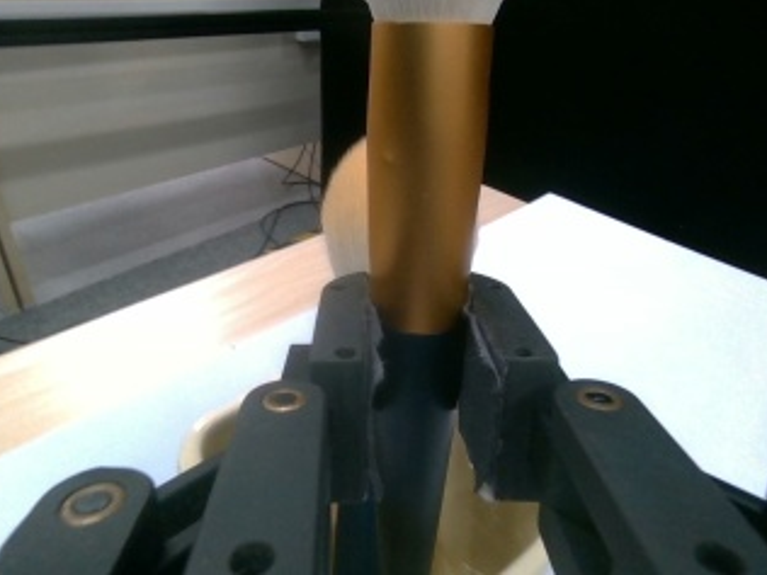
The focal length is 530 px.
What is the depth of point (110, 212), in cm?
161.4
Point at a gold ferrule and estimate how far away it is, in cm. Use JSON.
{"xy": [430, 57], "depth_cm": 7.6}
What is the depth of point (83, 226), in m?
1.55
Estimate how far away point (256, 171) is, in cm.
205.4
